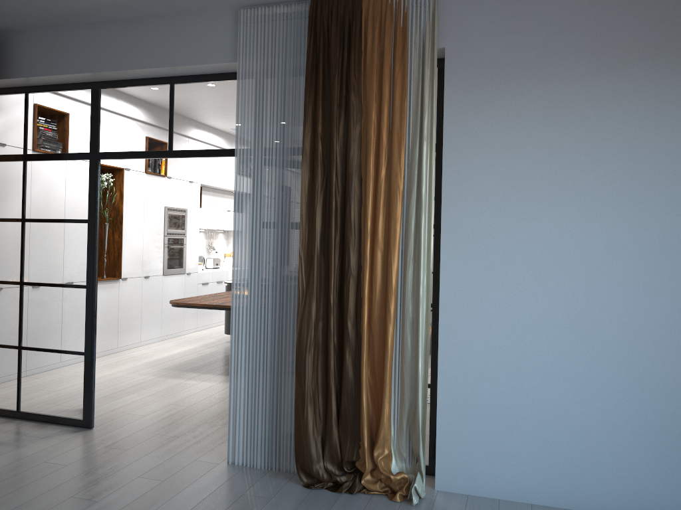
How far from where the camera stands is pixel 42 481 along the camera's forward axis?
358 centimetres

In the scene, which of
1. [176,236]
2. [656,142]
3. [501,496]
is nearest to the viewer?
[656,142]

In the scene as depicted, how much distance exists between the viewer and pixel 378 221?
142 inches

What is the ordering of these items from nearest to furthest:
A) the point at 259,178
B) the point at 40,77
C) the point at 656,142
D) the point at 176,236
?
the point at 656,142, the point at 259,178, the point at 40,77, the point at 176,236

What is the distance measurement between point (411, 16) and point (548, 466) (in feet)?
9.17

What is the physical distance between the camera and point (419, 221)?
11.7 ft

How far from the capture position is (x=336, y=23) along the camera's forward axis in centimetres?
369

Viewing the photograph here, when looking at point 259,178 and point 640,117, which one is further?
point 259,178

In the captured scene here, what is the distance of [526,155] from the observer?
3.45m

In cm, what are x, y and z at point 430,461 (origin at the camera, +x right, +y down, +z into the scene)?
(58, 144, 380)

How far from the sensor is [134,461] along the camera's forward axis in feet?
12.9

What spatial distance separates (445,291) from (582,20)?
1.75m

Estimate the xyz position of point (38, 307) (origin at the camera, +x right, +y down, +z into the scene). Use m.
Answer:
(-2.42, 0.54, 4.74)

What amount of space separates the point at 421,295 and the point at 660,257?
1.32 m

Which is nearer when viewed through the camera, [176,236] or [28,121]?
[28,121]

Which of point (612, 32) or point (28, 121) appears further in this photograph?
point (28, 121)

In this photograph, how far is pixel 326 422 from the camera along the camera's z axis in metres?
3.59

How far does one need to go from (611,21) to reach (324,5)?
170 centimetres

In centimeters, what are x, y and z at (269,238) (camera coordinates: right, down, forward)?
(-47, -1, 387)

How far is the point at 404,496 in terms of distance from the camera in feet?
11.3

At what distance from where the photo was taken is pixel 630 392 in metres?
3.28

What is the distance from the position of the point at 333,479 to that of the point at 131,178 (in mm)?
5558

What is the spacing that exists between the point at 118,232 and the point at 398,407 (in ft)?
17.3
